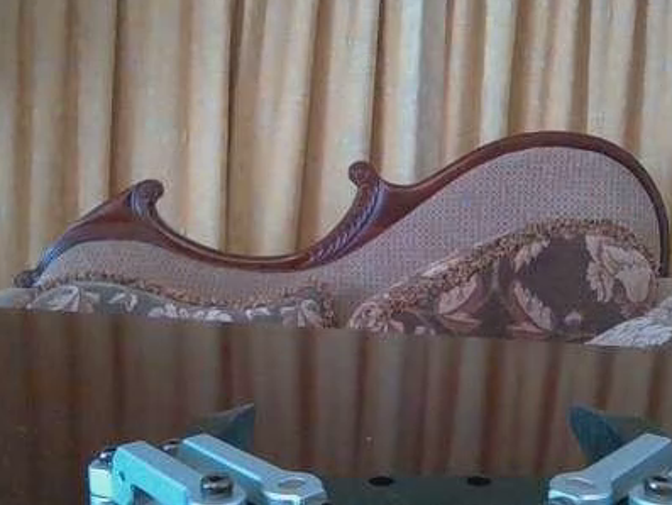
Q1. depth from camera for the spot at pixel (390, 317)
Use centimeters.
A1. approx. 144.7 cm

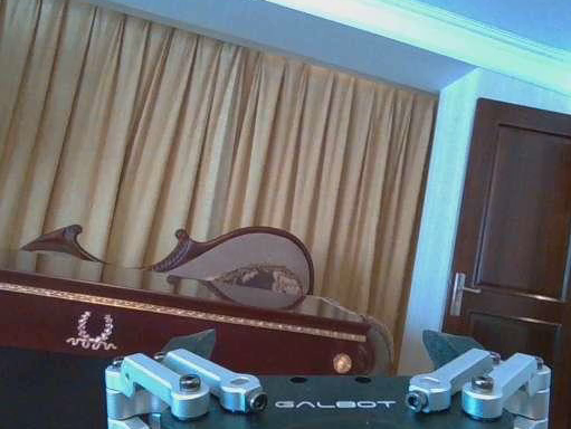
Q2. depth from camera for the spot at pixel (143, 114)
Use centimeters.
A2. approx. 301.9 cm

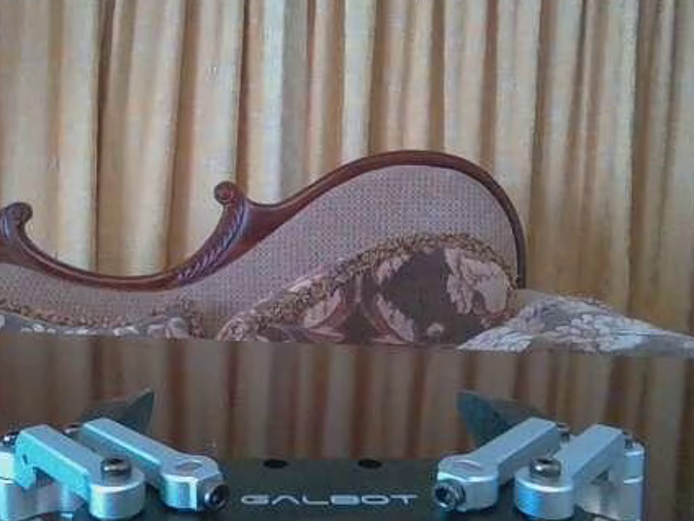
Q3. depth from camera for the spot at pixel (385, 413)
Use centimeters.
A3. approx. 36.9 cm

